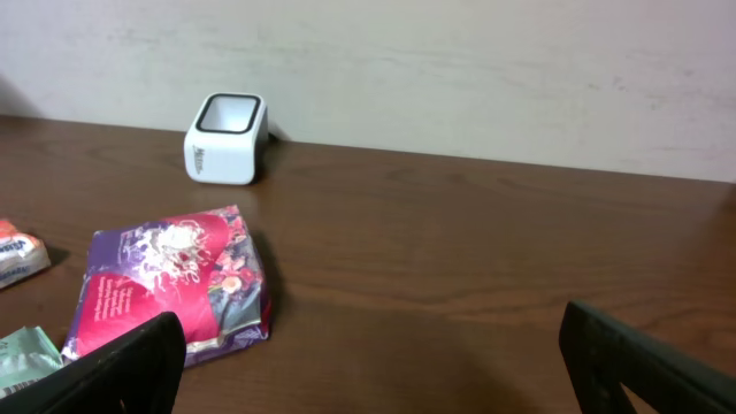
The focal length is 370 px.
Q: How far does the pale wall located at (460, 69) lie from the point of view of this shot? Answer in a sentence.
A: Along the camera's viewing axis, the pale wall located at (460, 69) is 54.5 cm out.
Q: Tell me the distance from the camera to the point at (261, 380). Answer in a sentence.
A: The point at (261, 380) lies at roughly 25.9 cm from the camera.
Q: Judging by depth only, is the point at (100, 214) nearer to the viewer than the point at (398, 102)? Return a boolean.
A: True
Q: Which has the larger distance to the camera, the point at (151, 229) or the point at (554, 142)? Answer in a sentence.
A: Looking at the point at (151, 229) and the point at (554, 142), the one further back is the point at (554, 142).
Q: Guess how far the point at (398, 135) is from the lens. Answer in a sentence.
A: The range from the camera to the point at (398, 135) is 60.5 cm.
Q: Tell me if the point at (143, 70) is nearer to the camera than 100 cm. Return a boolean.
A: True
